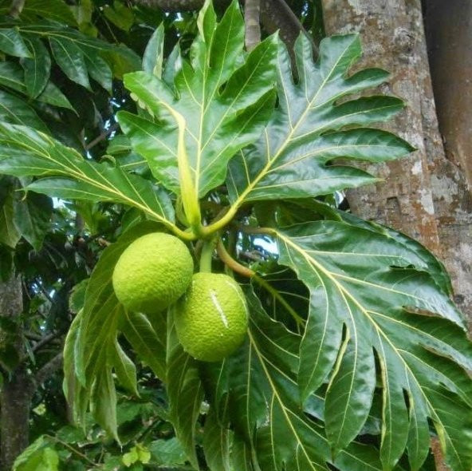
- camera-to-smaller breadfruit fruit @ x=211, y=317 distance: 1.49 m
- the large lobed leaf @ x=105, y=346 camera depth: 1.77 m
- camera-to-breadfruit leaf @ x=318, y=127 distance: 1.73 m
- range to the background leaf @ x=37, y=67: 2.43 m
- point x=182, y=362 depth estimate: 1.71 m
- point x=214, y=122 z-depth: 1.63 m
- 3D dist the background leaf @ x=37, y=67 to the smaller breadfruit fruit @ x=211, y=317: 1.15 m
- point x=446, y=381 camera distance: 1.55 m
